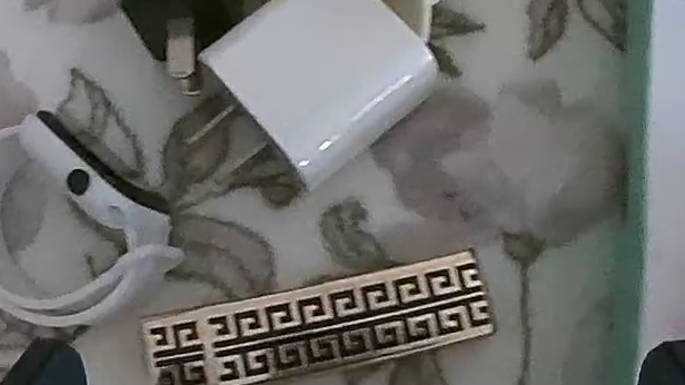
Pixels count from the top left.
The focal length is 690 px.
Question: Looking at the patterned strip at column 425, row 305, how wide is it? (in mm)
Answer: Around 19 mm across.

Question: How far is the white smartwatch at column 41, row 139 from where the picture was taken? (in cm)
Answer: Close to 14.3 cm.

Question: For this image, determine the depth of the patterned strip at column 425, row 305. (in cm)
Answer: 14.8 cm from the camera.

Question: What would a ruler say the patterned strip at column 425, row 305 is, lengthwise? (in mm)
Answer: close to 77 mm

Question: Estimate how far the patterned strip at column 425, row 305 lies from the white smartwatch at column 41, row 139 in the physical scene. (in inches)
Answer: Around 3.7 in, point to point.

